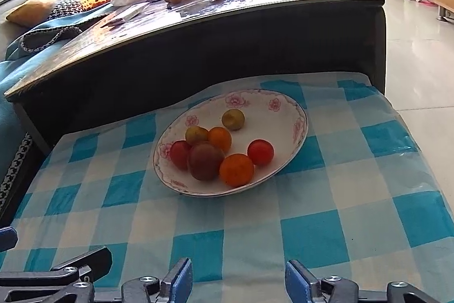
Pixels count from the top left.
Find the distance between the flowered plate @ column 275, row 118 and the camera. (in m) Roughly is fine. Around 0.37 m.
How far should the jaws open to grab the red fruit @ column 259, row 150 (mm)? Around 28 mm.
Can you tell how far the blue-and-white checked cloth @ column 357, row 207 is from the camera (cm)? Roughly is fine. Around 27 cm.
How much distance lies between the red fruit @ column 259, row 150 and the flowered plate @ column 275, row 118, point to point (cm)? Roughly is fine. Around 8 cm.
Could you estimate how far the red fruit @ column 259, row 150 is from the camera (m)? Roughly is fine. Around 0.31 m.
